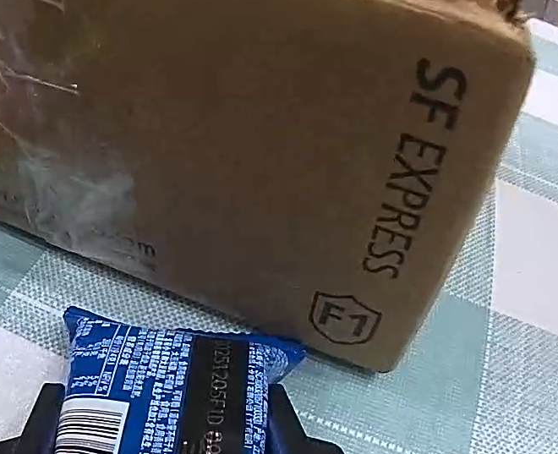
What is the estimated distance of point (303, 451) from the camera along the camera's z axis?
3.69 inches

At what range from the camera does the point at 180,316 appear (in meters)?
0.17

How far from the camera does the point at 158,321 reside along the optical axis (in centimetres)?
17.0

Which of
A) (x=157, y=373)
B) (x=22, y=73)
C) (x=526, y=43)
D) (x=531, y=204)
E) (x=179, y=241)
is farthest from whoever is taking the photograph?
(x=531, y=204)

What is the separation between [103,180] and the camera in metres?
0.15

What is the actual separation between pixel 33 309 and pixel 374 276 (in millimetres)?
117

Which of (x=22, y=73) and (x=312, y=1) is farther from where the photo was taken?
(x=22, y=73)

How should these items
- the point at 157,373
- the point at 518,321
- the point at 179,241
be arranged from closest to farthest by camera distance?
the point at 157,373 < the point at 179,241 < the point at 518,321

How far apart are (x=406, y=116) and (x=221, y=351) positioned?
65 millimetres

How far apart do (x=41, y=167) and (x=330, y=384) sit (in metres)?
0.12

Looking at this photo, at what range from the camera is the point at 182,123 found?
124 mm

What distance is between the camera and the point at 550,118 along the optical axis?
308 millimetres

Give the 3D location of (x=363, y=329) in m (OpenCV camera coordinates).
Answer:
(0.025, 0.029, 0.149)

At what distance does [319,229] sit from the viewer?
13.1 cm

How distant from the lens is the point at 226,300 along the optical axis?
6.48 inches

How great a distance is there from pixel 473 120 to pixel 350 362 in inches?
3.83

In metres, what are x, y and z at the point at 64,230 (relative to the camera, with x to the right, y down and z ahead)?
(-0.076, 0.001, 0.174)

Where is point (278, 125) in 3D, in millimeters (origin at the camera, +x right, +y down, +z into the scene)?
(0, -23, 115)

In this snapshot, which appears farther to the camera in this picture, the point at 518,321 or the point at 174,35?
the point at 518,321

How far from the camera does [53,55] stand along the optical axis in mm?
122

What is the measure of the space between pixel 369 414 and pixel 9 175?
0.15 m

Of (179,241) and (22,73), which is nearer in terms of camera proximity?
(22,73)

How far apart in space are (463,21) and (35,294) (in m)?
0.16
